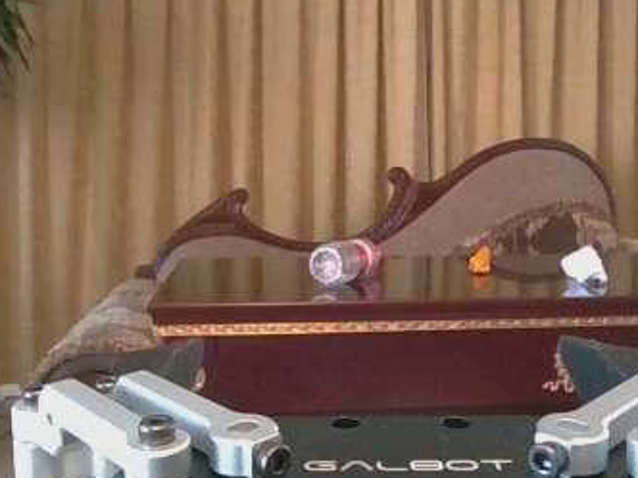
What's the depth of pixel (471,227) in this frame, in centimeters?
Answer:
It's 259.4 cm away.
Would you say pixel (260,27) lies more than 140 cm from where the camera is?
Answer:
yes
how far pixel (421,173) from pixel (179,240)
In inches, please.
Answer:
About 44.4 in, straight-line.
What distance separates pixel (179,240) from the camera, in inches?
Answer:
Its depth is about 100.4 in.
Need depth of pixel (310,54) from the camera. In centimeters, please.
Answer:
Depth: 309.5 cm.
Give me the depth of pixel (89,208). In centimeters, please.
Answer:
That's 307.7 cm.
